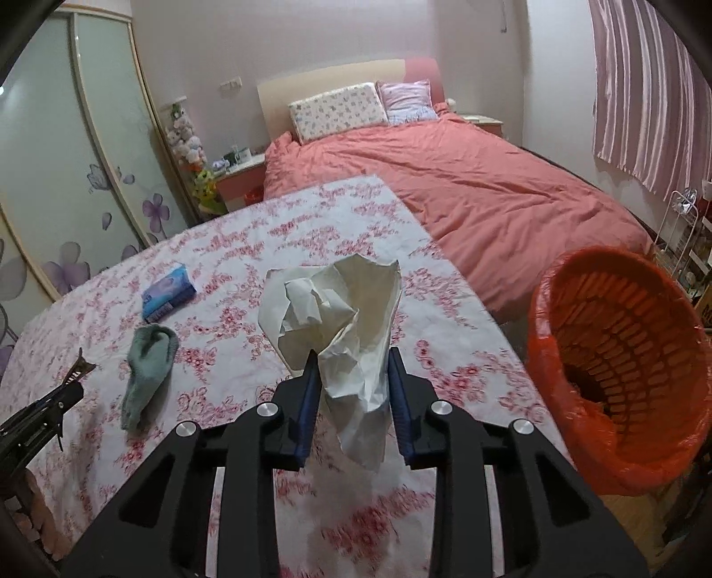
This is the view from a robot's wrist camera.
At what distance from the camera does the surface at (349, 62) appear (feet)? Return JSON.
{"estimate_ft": 5.2}
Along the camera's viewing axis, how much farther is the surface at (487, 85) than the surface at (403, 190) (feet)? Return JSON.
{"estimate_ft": 3.0}
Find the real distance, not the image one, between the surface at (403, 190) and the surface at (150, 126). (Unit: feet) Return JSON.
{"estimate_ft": 6.7}
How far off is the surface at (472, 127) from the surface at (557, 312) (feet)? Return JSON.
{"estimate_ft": 5.9}
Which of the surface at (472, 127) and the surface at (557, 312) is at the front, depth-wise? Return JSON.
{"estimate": "surface at (557, 312)"}
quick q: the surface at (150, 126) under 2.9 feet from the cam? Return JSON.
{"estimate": false}
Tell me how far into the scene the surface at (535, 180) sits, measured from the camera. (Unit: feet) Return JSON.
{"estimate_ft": 2.9}
